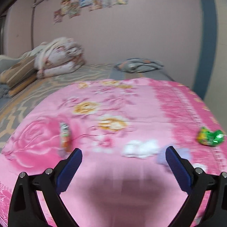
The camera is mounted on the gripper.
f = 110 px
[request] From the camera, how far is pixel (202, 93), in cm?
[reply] 114.9cm.
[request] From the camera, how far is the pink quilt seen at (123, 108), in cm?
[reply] 39.9cm.
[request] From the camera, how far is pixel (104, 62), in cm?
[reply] 151.6cm.
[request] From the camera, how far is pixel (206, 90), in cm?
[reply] 104.4cm.
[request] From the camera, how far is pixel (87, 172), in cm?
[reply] 20.7cm.
